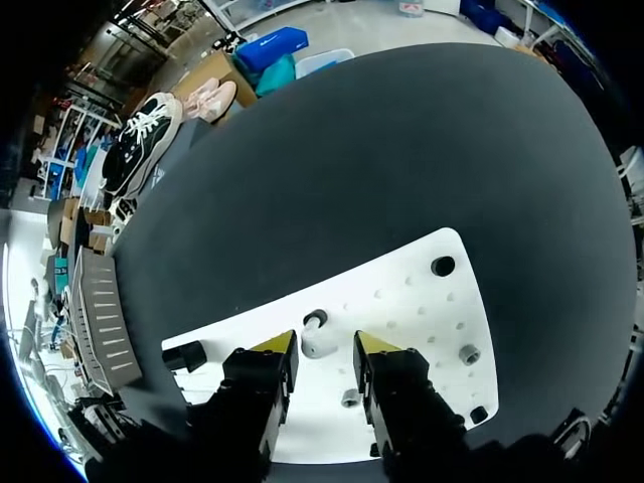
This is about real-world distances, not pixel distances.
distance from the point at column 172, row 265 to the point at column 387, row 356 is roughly 21.3 cm
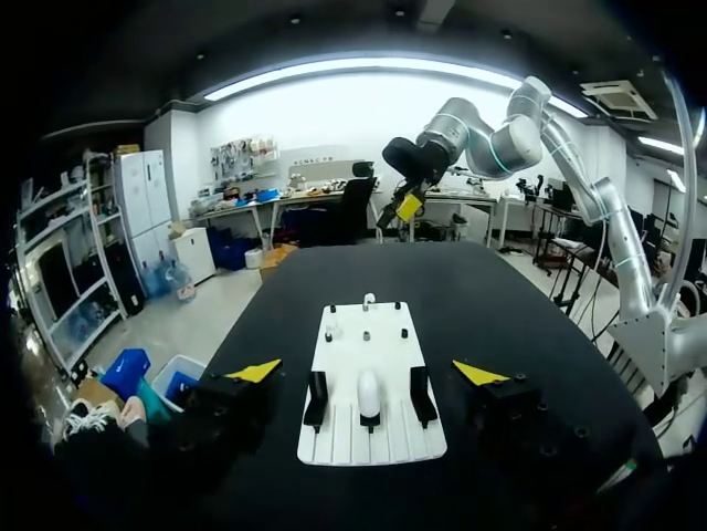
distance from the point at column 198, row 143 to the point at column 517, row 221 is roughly 533.3 cm
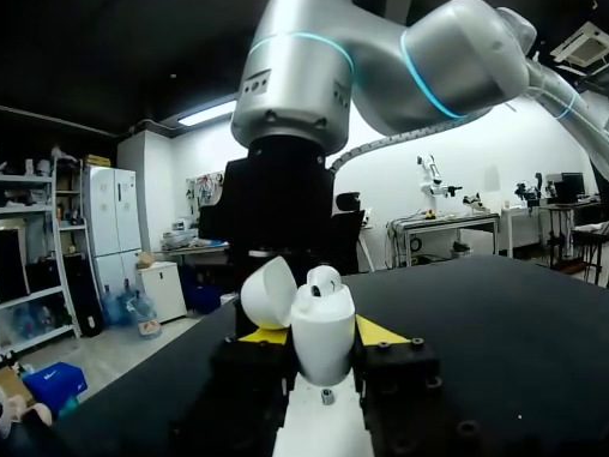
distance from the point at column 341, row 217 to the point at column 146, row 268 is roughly 207.6 cm
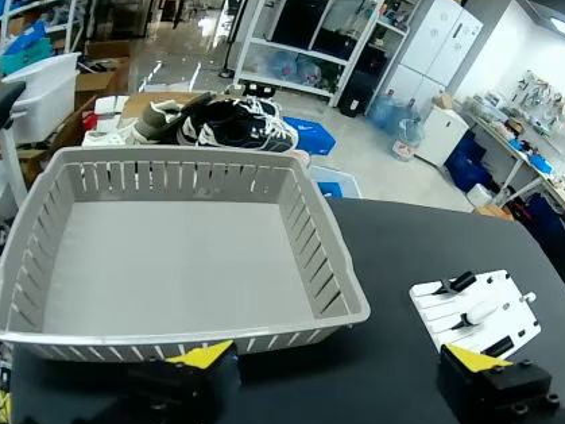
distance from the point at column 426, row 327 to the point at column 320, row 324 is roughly 19.7 cm
